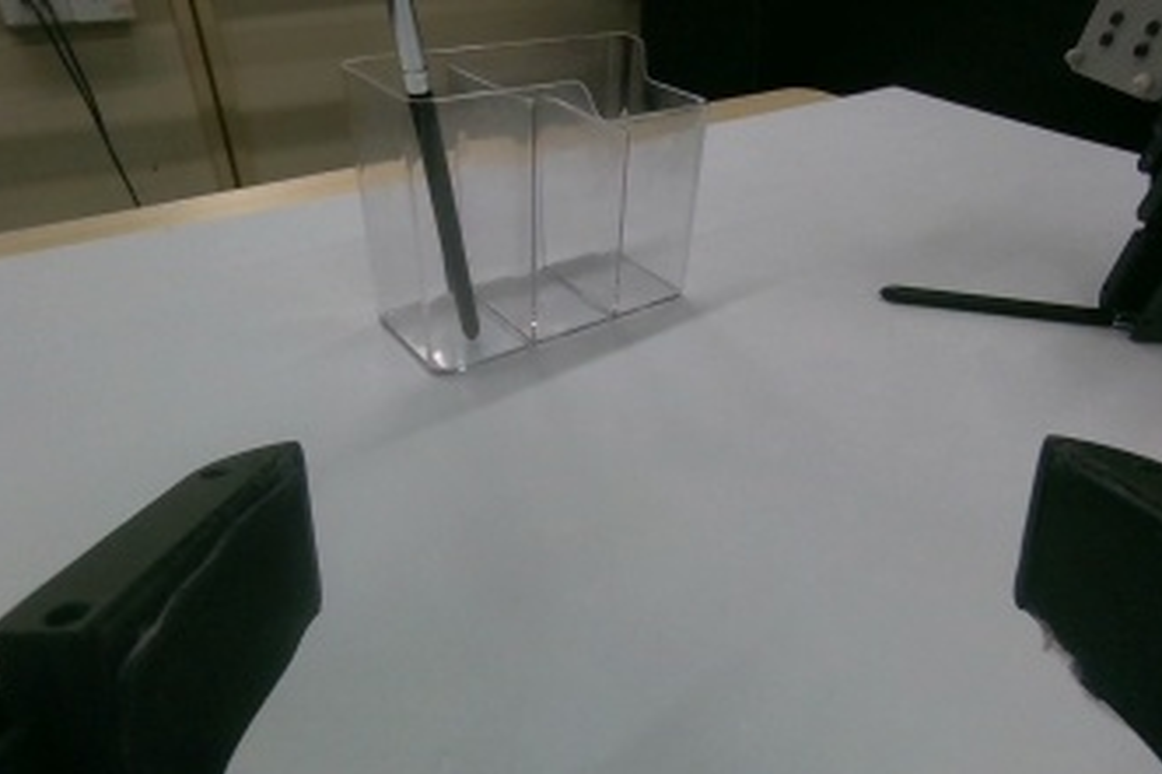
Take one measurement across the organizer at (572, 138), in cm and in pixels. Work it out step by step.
True size: about 13.3 cm
Edge pixels: (364, 220), (697, 176)
Apparent size = sqrt((697 - 364)^2 + (220 - 176)^2) = 336 px
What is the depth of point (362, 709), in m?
0.18
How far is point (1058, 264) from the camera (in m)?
0.39
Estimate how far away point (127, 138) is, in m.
1.25
